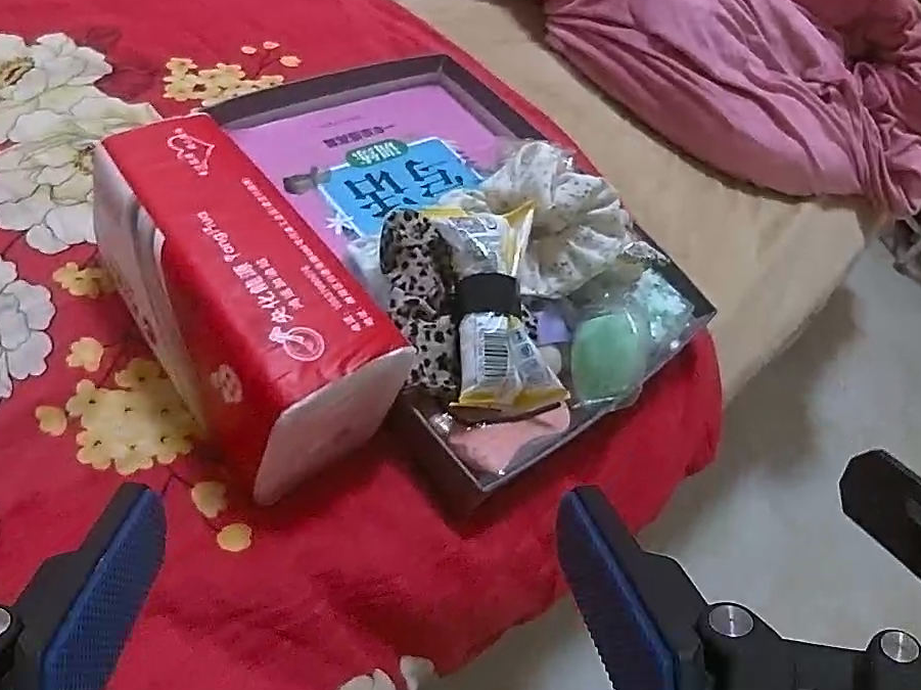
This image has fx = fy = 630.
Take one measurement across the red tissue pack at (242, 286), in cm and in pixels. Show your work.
Actual size ≈ 9.6 cm
Edges: (153, 349), (316, 234)
Apparent size = sqrt((316 - 153)^2 + (349 - 234)^2) = 199 px
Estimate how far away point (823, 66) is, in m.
0.565
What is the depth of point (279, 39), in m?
0.519
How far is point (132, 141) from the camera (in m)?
0.293
